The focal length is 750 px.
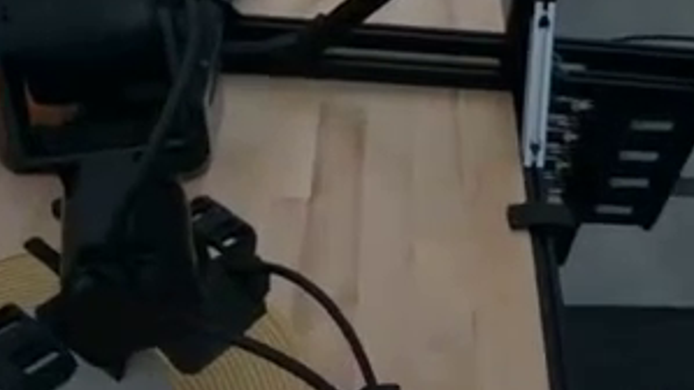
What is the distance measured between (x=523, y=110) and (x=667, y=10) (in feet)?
6.93

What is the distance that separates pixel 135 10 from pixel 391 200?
375mm

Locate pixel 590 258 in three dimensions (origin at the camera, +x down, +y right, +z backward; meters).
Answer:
(0.159, 0.618, -1.842)

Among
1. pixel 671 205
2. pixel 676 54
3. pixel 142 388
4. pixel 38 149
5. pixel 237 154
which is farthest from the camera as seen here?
pixel 671 205

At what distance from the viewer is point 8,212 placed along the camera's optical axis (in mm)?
680

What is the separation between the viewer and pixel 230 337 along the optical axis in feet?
1.39

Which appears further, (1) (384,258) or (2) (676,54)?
(2) (676,54)

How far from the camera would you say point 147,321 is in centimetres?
37.9

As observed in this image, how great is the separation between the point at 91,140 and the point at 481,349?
34.2cm

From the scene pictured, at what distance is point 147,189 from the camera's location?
35.1cm

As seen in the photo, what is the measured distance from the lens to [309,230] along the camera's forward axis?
668 mm

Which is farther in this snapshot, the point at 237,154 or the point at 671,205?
the point at 671,205

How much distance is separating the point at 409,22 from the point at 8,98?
0.58 meters

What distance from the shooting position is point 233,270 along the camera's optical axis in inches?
17.44

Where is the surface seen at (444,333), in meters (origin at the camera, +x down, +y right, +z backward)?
(0.111, 0.079, -0.593)

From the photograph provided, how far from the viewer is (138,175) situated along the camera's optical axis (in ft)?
1.14

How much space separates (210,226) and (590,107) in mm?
479

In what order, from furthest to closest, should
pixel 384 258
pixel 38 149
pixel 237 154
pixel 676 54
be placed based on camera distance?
pixel 676 54, pixel 237 154, pixel 384 258, pixel 38 149

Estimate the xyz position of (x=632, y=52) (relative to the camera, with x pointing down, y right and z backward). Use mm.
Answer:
(-160, 318, -823)

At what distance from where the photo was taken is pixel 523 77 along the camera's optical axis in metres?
0.77

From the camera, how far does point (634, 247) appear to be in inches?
73.56

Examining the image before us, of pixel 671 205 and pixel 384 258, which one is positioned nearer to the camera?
pixel 384 258

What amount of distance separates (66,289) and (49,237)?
1.098 ft
